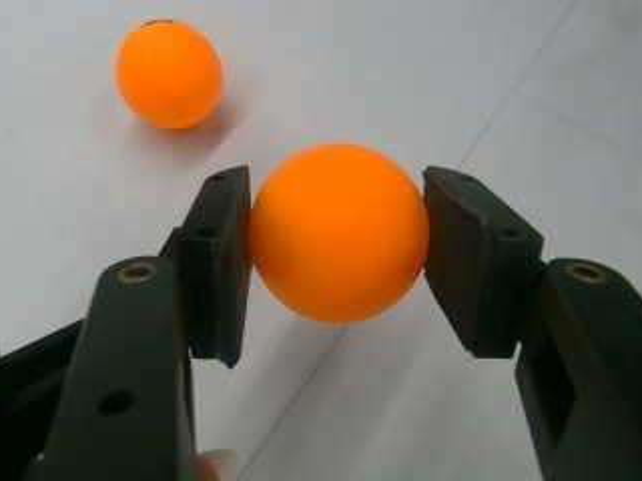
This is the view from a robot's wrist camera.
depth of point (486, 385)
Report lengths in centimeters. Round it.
15 centimeters

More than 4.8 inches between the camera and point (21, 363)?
no

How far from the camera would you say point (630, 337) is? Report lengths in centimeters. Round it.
6 centimeters

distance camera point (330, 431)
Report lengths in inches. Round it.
5 inches

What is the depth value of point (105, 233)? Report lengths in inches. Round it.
6 inches

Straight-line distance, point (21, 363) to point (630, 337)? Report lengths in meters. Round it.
0.09 meters

